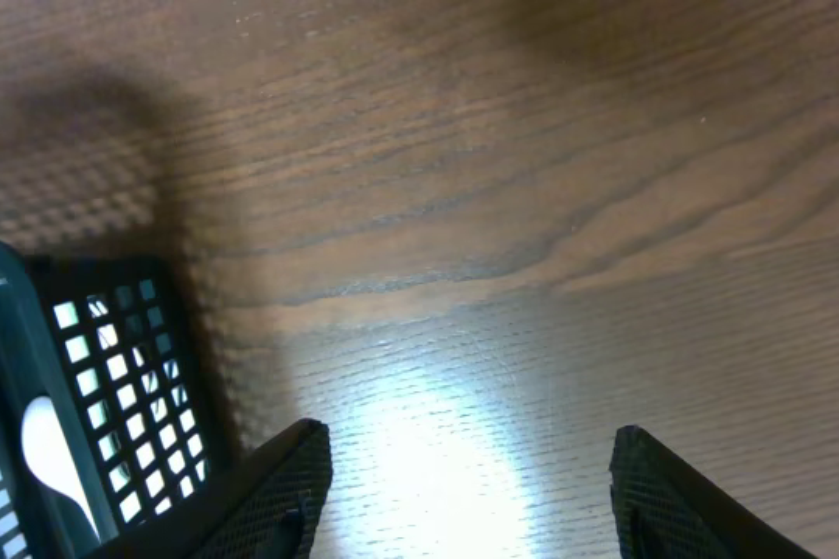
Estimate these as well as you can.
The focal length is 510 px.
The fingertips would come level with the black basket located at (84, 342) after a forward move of 7.6 cm.
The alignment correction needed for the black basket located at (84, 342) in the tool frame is 13.3 cm to the left and 2.1 cm down.
